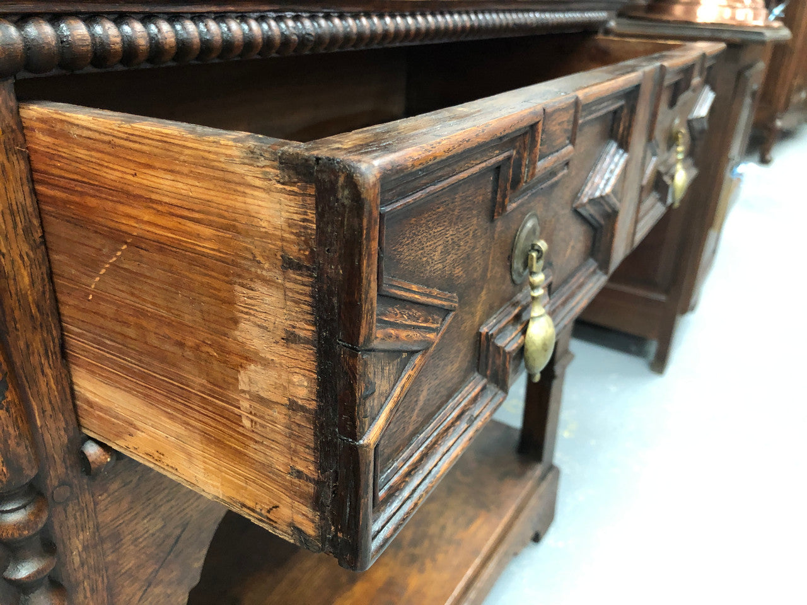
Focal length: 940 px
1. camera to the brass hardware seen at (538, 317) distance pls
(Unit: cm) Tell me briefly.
Somewhere near 46.8 cm.
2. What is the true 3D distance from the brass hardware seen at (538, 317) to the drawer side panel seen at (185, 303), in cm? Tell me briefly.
Close to 18.9 cm.
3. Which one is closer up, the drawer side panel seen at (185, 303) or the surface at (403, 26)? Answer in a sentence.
Pretty sure it's the drawer side panel seen at (185, 303).
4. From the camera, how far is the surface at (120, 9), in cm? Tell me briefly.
About 35.5 cm.
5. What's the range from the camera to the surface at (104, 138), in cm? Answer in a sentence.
The surface at (104, 138) sits about 34.6 cm away.
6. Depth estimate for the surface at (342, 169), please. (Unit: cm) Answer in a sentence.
The camera is 30.1 cm from the surface at (342, 169).
